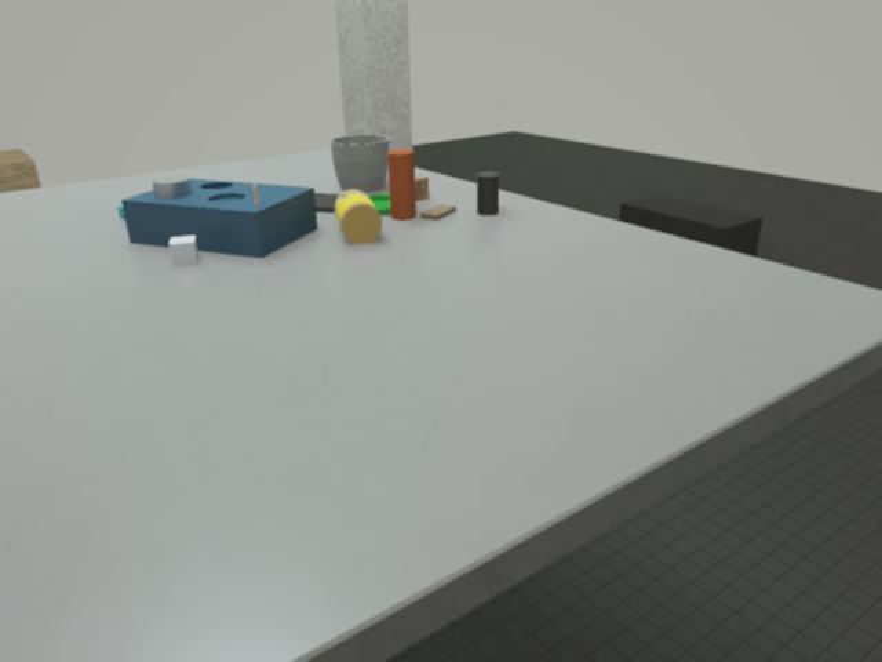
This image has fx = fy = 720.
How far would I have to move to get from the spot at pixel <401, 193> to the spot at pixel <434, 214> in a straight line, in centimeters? 5.0
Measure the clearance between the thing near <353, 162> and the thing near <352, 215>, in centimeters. 14.0
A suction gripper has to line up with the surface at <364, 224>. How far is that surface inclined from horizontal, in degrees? 90
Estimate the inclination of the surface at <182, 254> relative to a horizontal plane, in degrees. 90
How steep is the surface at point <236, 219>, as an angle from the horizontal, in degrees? 90
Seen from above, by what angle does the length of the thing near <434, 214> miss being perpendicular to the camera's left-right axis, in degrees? 31
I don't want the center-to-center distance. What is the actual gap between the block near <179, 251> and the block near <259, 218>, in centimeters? 2.0
